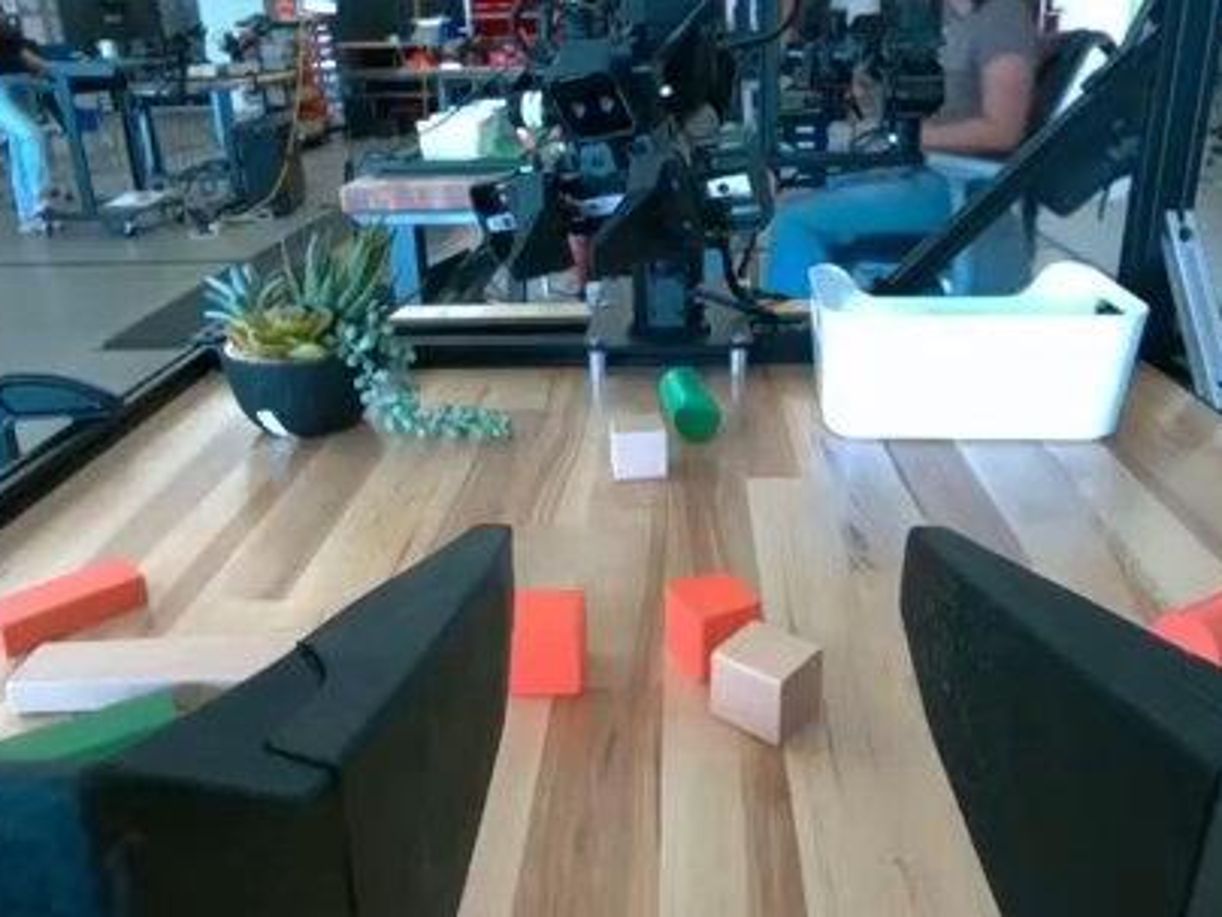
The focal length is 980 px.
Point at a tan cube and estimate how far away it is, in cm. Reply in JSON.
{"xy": [763, 658], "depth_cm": 36.3}
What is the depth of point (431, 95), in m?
4.361
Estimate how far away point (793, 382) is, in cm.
72.2
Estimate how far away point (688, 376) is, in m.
0.666
